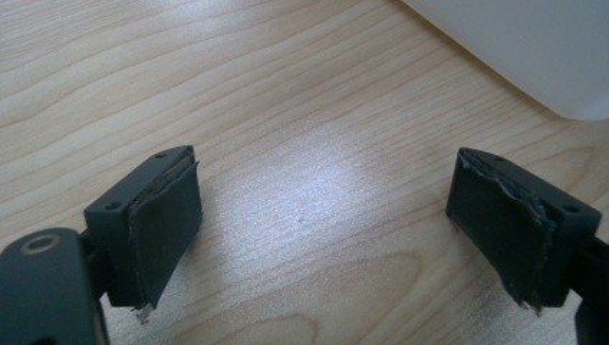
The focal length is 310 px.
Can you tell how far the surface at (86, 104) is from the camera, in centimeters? 12.6 centimeters.
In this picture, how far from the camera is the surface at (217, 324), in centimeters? 9.6 centimeters.
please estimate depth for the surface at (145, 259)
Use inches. 2.7 inches.
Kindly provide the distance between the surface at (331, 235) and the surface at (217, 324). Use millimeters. 45 millimeters.
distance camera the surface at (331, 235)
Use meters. 0.107 meters.
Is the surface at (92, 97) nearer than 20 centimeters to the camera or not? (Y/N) Y.
